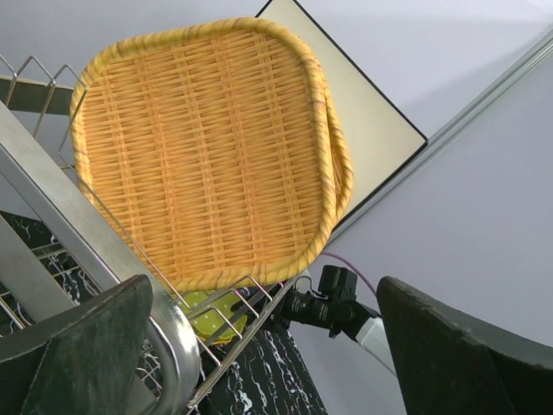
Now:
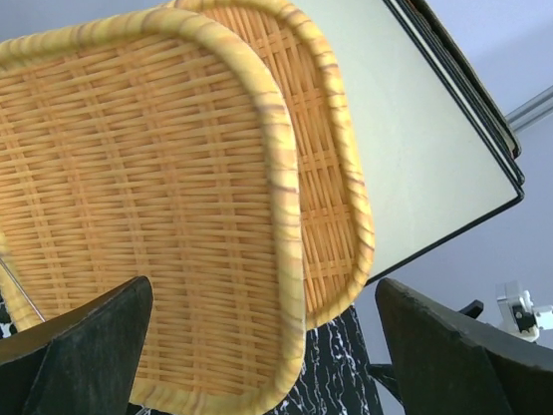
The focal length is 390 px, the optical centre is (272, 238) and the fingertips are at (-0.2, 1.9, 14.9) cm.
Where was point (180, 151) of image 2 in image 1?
[245, 99]
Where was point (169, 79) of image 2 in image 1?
[243, 55]
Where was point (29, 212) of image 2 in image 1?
[116, 158]
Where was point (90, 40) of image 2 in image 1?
[196, 34]
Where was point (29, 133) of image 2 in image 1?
[127, 100]
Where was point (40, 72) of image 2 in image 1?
[149, 57]
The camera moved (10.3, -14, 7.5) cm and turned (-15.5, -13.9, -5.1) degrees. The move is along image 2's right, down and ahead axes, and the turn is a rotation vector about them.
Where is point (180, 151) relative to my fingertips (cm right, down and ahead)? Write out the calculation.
In image 1: (245, 99)
Lens distortion: small
Corrected for the turn = (245, 99) rotated by (15.5, 13.9, 5.1) degrees = (364, -38)
Disparity in y = -38 − 151 = -189 px
Pixels from centre = -38 − 238 = -276 px
Depth = (focal length × move down − pixels from centre × move ahead) / disparity = (390 × (-14) − (-276) × 7.5) / (-189) = (-5460 − (-2070)) / (-189) = -3390 / (-189) = 17.9 cm
Right of the camera = (x − centre x) × depth / focal length = (180 − 272) × 17.9 / 390 = -4.2 cm
Down from the camera = (y − centre y) × depth / focal length = (151 − 238) × 17.9 / 390 = -4.0 cm
Offset = (right, down, depth) − fingertips = (-4.2, -4.0, 17.9) − (-0.2, 1.9, 14.9) = (-4.0, -5.9, 3.0) cm
Between the fingers? no
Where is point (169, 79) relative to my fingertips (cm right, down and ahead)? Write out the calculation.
In image 1: (243, 55)
Lens distortion: small
Corrected for the turn = (243, 55) rotated by (15.5, 13.9, 5.1) degrees = (368, -100)
Disparity in x = 368 − 169 = 199 px
Pixels from centre = 368 − 272 = 96 px
Depth = (focal length × move right − pixels from centre × move ahead) / disparity = (390 × 10.3 − 96 × 7.5) / 199 = (4017 − 720) / 199 = 3297 / 199 = 16.6 cm
Right of the camera = (x − centre x) × depth / focal length = (169 − 272) × 16.6 / 390 = -4.4 cm
Down from the camera = (y − centre y) × depth / focal length = (79 − 238) × 16.6 / 390 = -6.8 cm
Offset = (right, down, depth) − fingertips = (-4.4, -6.8, 16.6) − (-0.2, 1.9, 14.9) = (-4.2, -8.7, 1.7) cm
Between the fingers? no
